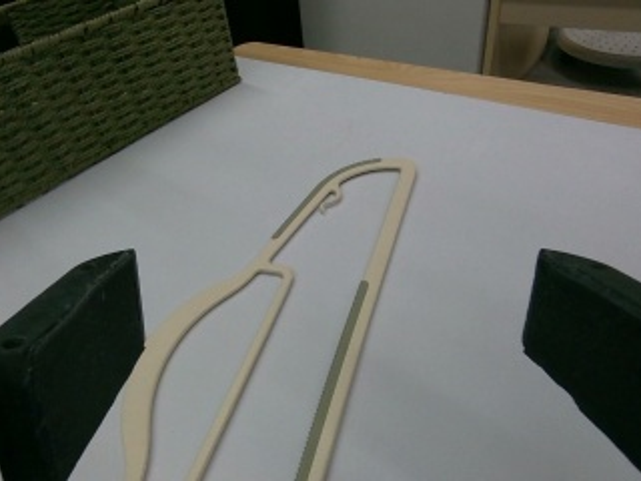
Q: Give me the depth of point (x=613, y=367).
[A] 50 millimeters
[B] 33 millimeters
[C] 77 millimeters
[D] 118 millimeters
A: C
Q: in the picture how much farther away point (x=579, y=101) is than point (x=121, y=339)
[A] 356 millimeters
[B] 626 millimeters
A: A
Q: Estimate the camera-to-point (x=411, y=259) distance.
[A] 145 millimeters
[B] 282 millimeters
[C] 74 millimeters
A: B
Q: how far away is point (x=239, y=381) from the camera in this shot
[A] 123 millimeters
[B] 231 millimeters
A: B
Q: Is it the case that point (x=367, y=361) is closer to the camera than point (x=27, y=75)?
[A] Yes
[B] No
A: A
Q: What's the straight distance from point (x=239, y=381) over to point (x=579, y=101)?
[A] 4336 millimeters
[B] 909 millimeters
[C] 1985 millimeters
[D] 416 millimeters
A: D
